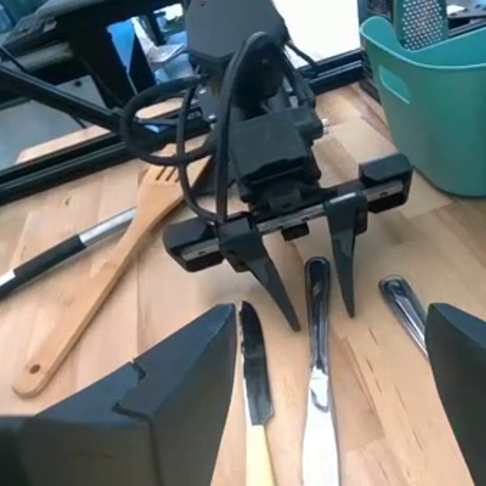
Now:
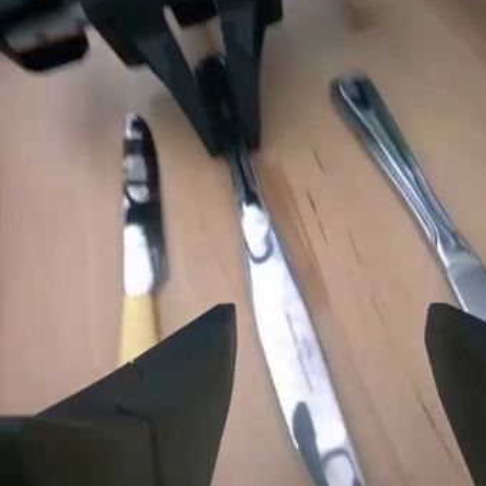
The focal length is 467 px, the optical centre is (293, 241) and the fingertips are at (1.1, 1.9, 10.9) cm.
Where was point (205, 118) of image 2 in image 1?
[290, 309]
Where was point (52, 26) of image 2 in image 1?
[208, 246]
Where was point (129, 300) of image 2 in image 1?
[249, 429]
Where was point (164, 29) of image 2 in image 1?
[264, 255]
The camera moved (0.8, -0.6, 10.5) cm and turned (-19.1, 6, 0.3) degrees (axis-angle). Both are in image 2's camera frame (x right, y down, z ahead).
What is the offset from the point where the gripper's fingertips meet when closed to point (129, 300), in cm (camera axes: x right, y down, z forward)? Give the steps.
Same point in image 1: (249, 429)
Lens distortion: small
Without the rotation = (249, 429) rotated by (19.1, -6, -0.3) degrees = (204, 266)
Shift in x = 204 − 129 = 75 px
Pixels from centre = 204 − 293 = -89 px
Depth = (focal length × move right − pixels from centre × move ahead) ÷ shift = (467 × 0.8 − (-89) × 10.5) ÷ 75 = (373.6 − (-934.5)) ÷ 75 = 1308.1 ÷ 75 = 17.4 cm
Right of the camera = (x − centre x) × depth ÷ focal length = (129 − 293) × 17.4 ÷ 467 = -6.1 cm
Down from the camera = (y − centre y) × depth ÷ focal length = (300 − 241) × 17.4 ÷ 467 = 2.2 cm
From the fingertips = (right, down, depth) − fingertips = (-6.1, 2.2, 17.4) − (1.1, 1.9, 10.9) = (-7.2, 0.3, 6.5) cm
Is that point where the fingertips would close? no
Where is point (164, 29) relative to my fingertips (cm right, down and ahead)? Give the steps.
Same point in image 1: (264, 255)
Lens distortion: small
Without the rotation = (264, 255) rotated by (19.1, -6, -0.3) degrees = (211, 94)
Shift in y = 94 − 29 = 65 px
Pixels from centre = 94 − 241 = -147 px
Depth = (focal length × move down − pixels from centre × move ahead) ÷ shift = (467 × (-0.6) − (-147) × 10.5) ÷ 65 = (-280.2 − (-1543.5)) ÷ 65 = 1263.3 ÷ 65 = 19.4 cm
Right of the camera = (x − centre x) × depth ÷ focal length = (164 − 293) × 19.4 ÷ 467 = -5.4 cm
Down from the camera = (y − centre y) × depth ÷ focal length = (29 − 241) × 19.4 ÷ 467 = -8.8 cm
From the fingertips = (right, down, depth) − fingertips = (-5.4, -8.8, 19.4) − (1.1, 1.9, 10.9) = (-6.5, -10.7, 8.5) cm
Is that point where the fingertips would close? no
